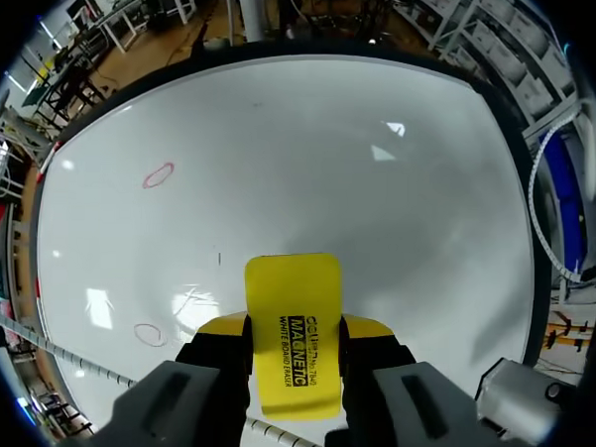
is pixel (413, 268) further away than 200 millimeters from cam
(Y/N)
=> N.
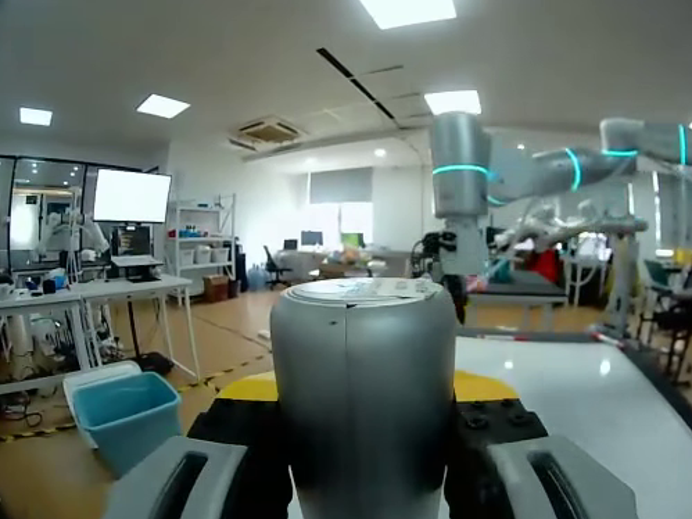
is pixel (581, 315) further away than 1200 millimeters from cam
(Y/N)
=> Y.
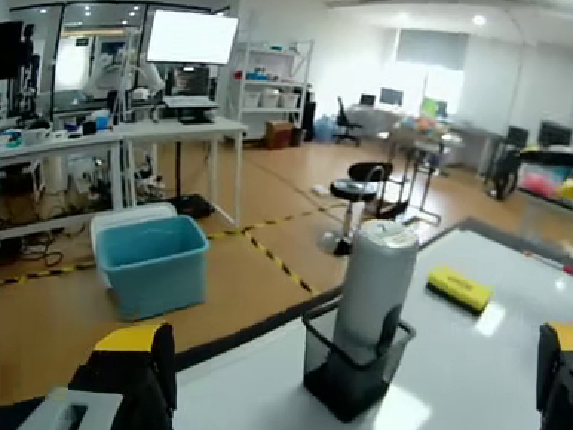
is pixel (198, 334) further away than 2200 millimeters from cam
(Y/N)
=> N.
